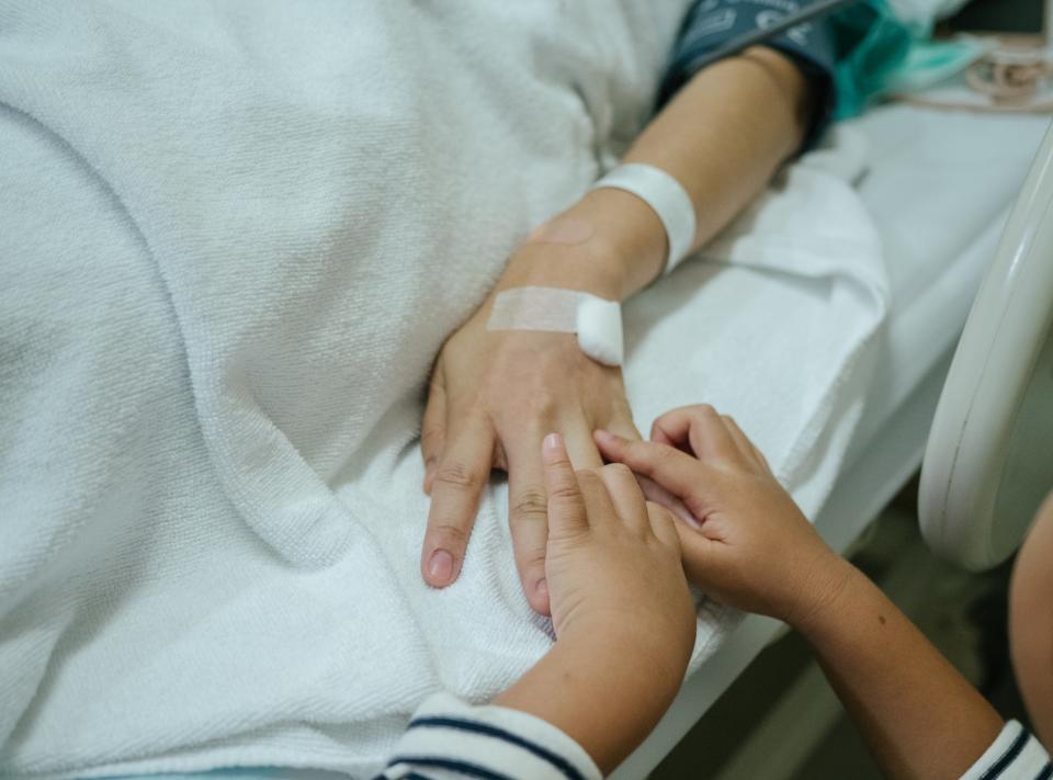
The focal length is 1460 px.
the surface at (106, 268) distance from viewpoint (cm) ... 59.4
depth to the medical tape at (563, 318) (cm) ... 69.8
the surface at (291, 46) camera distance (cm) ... 69.0
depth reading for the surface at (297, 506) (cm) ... 61.2
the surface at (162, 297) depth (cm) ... 60.2
